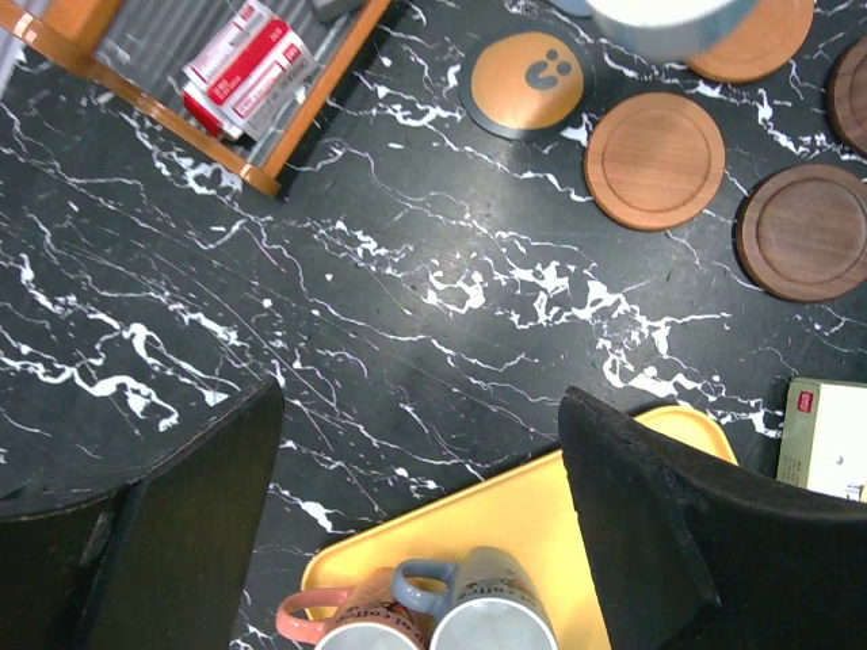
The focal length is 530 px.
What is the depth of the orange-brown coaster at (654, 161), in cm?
33.9
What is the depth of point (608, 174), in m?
0.350
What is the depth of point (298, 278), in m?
0.377
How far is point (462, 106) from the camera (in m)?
0.365
